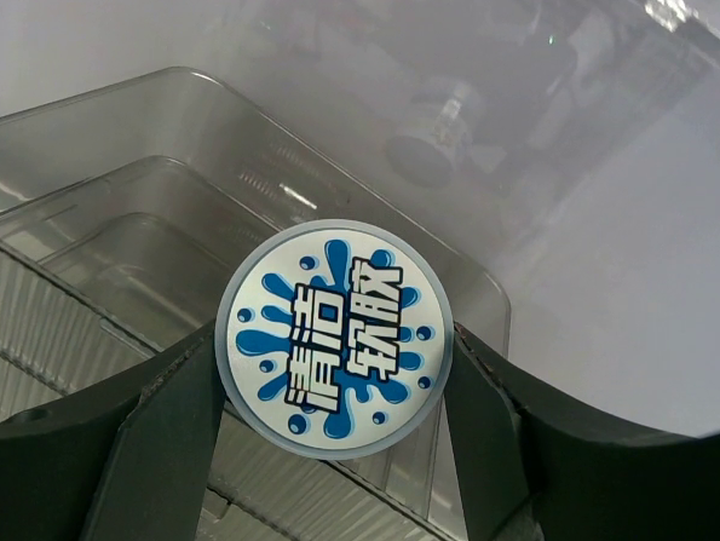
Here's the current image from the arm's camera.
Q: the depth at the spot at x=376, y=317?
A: 12.6 cm
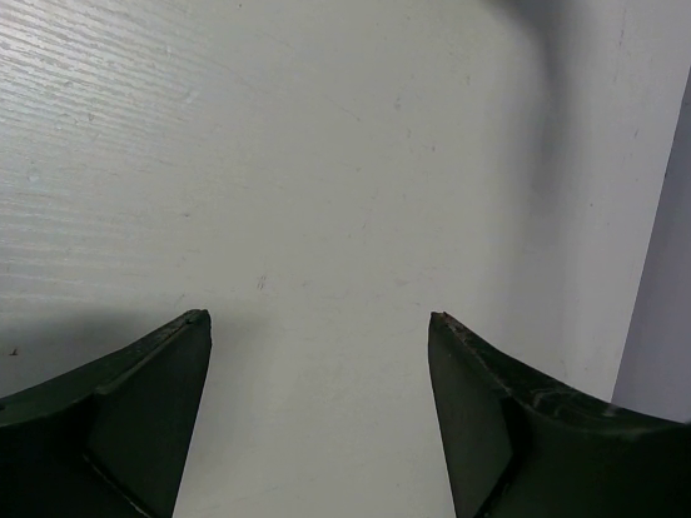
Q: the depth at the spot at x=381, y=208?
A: 27.3 cm
